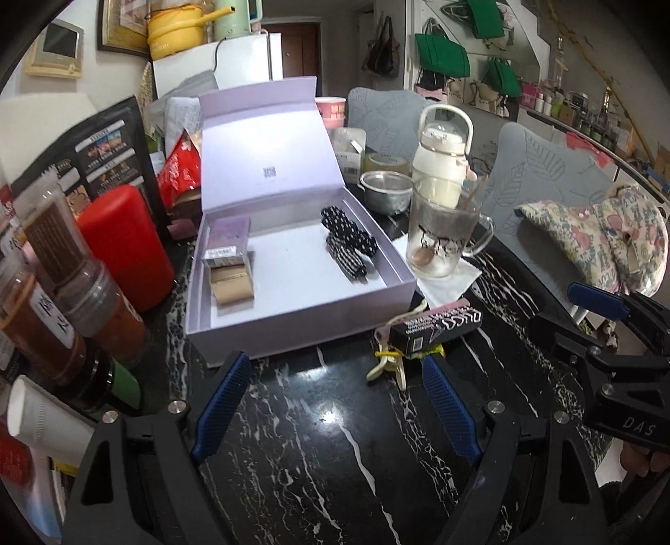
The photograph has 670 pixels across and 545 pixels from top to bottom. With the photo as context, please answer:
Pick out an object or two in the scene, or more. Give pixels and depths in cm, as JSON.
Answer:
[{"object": "open lilac box", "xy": [292, 327], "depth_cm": 22.6}, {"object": "black marble counter", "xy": [335, 439], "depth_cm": 18.7}]

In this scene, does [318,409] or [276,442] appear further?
[318,409]

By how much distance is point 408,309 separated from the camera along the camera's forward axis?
0.266 meters

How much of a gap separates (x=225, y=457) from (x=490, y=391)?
255mm

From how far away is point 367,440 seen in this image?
0.610 ft

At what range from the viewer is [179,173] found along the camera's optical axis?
346mm

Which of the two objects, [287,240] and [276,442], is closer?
[276,442]

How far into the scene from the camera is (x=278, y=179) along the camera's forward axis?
0.362 metres

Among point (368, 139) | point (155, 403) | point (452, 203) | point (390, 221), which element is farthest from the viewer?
point (368, 139)

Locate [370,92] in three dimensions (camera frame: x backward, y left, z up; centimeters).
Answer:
(-72.8, -13.1, 68.2)

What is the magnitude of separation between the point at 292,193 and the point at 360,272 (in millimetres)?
163

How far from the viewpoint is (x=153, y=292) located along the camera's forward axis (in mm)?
275

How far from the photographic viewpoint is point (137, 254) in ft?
0.779

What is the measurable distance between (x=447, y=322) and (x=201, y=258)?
28.5 centimetres

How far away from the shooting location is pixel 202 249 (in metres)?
0.293

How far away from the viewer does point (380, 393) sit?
21.7 centimetres

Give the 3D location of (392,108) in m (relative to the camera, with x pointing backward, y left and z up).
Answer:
(-0.667, -0.189, 0.559)

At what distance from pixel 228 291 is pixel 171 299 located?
10.4 cm
